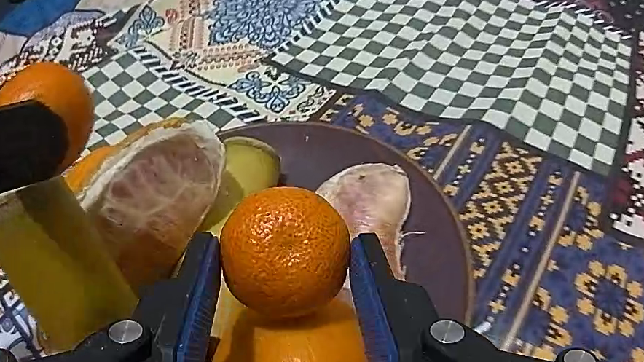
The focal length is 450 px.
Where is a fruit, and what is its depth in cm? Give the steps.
Location: (283, 242)
Opposite edges: (284, 187), (284, 316)
Size in pixels = 316 - 187 = 129 px
Real size ≈ 3.5 cm
Distance from the camera = focal length · real size / size in pixels = 450 · 3.5 / 129 = 12.2 cm
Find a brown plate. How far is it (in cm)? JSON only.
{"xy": [315, 150], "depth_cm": 24.2}
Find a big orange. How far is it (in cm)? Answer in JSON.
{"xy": [44, 81], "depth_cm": 10.2}
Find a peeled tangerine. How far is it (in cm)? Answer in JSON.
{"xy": [146, 193], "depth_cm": 17.0}
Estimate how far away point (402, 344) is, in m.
0.075
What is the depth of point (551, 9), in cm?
33.7
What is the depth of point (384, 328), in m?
0.080
